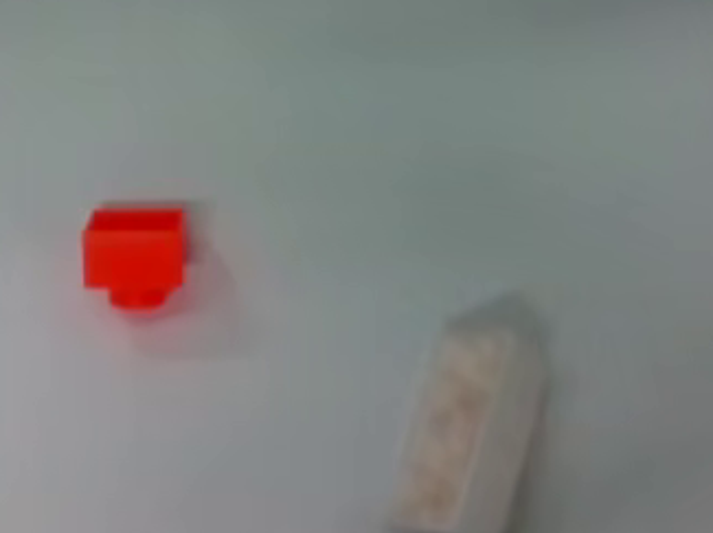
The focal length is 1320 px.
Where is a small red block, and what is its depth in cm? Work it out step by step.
Position in the image: (132, 244)
Endpoints: (134, 207), (134, 310)
Span in the image = 310 - 207 = 103 px
Actual span ≈ 1.7 cm
Depth = focal length · actual span / span in the image = 1320 · 1.7 / 103 = 21.8 cm
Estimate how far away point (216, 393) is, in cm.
20.9
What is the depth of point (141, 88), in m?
0.233
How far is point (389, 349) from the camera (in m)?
0.212
